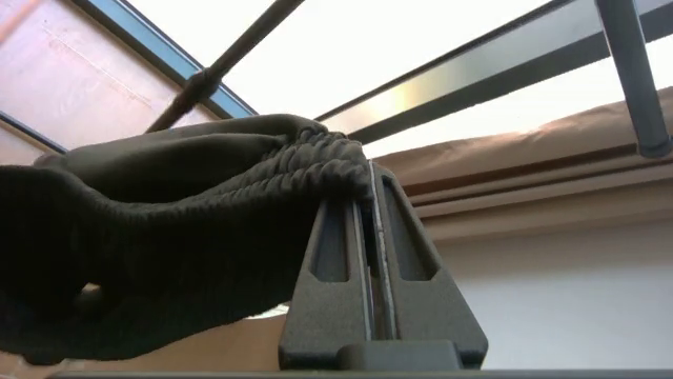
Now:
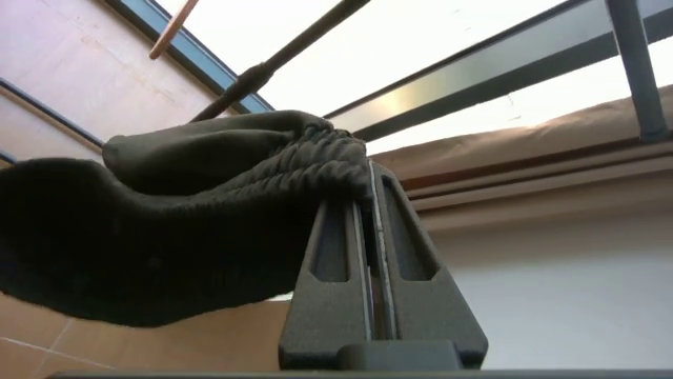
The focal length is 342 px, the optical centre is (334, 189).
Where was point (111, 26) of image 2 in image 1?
[82, 29]
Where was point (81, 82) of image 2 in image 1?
[48, 88]
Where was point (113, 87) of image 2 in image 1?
[83, 94]
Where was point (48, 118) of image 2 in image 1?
[11, 127]
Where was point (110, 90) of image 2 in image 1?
[81, 96]
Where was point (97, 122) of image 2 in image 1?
[65, 130]
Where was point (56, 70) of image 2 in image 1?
[19, 75]
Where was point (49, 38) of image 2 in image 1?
[12, 41]
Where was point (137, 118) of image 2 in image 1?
[110, 126]
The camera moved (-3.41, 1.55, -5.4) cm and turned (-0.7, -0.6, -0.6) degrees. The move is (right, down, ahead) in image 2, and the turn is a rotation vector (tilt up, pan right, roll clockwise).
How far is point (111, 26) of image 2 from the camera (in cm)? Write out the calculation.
In image 1: (82, 29)
Lens distortion: small
Without the rotation = (82, 29) rotated by (0.7, 0.6, 0.6) degrees = (88, 23)
Disparity in x = 88 − 111 = -23 px
Pixels from centre = 88 − 334 = -246 px
Depth = (focal length × move right − pixels from centre × move ahead) ÷ disparity = (342 × (-3.41) − (-246) × (-5.4)) ÷ (-23) = (-1166.22 − 1328.4) ÷ (-23) = -2494.62 ÷ (-23) = 108.5 cm
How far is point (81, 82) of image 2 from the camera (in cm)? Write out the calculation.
In image 1: (48, 88)
Lens distortion: small
Without the rotation = (48, 88) rotated by (0.7, 0.6, 0.6) degrees = (54, 81)
Disparity in x = 54 − 81 = -27 px
Pixels from centre = 54 − 334 = -280 px
Depth = (focal length × move right − pixels from centre × move ahead) ÷ disparity = (342 × (-3.41) − (-280) × (-5.4)) ÷ (-27) = (-1166.22 − 1512) ÷ (-27) = -2678.22 ÷ (-27) = 99.2 cm
